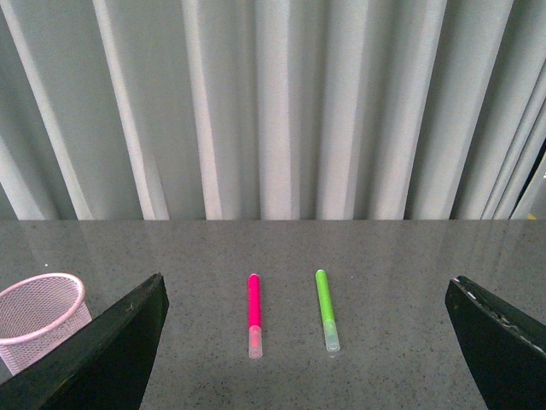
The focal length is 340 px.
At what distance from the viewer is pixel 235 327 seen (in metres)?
0.43

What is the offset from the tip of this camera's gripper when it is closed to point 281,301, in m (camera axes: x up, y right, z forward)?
(-0.105, 0.003, 0.366)

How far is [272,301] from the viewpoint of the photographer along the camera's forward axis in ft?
1.54

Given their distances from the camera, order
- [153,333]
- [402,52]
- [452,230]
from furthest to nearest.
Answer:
[452,230] > [402,52] > [153,333]

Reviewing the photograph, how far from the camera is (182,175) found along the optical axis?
2.173 feet

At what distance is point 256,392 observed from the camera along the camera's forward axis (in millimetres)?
353

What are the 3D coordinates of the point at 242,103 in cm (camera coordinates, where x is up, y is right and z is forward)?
(18.5, -5.4, 59.8)

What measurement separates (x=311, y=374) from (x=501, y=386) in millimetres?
324

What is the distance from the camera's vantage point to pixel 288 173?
24.29 inches

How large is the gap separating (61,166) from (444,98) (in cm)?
67.1

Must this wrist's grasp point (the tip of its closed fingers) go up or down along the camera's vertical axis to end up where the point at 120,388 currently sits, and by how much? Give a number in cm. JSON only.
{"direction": "down", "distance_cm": 1.8}

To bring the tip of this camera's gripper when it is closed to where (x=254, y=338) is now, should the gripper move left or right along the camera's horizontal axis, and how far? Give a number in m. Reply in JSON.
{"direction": "left", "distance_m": 0.030}

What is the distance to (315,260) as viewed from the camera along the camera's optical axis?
1.810 ft

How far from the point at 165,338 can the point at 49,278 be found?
0.15 metres

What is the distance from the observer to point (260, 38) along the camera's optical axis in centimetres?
52.1

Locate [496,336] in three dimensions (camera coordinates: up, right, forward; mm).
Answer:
(-30, 52, 79)

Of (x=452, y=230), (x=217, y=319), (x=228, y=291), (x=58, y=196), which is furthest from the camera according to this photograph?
(x=58, y=196)

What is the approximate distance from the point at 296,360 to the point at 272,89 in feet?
1.31

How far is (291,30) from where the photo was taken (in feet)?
1.62

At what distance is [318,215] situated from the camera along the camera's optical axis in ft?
2.27

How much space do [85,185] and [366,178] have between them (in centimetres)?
53.5

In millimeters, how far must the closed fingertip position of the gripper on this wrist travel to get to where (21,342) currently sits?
299

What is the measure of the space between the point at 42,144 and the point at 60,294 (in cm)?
40.3

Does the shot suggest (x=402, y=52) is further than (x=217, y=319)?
Yes

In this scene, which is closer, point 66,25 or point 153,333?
point 153,333

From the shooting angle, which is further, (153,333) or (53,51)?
(53,51)

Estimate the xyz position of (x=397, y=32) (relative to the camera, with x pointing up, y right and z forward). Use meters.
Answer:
(0.276, 0.193, 0.525)
